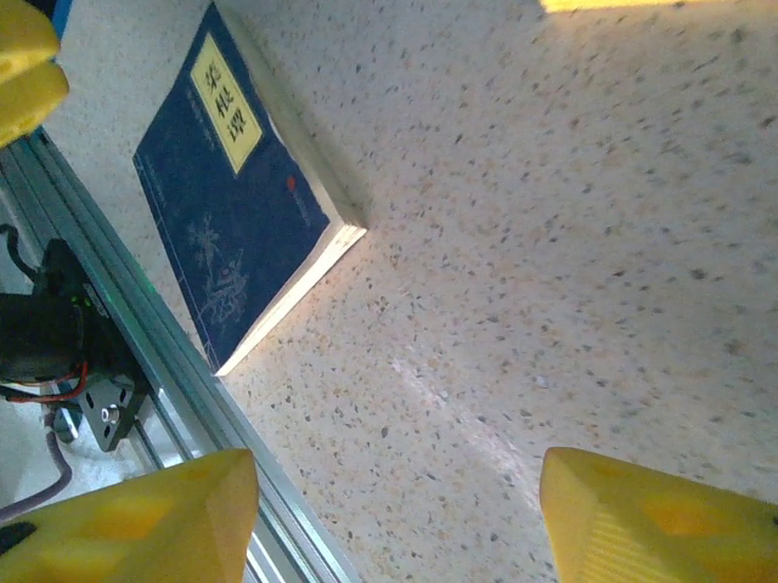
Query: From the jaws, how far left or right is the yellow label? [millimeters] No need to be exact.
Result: left: 86 millimetres
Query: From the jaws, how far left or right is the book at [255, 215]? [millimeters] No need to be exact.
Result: left: 73 millimetres
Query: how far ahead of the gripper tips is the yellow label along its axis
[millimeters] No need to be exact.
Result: 206 millimetres
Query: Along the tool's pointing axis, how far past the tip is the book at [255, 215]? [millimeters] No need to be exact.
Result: 174 millimetres
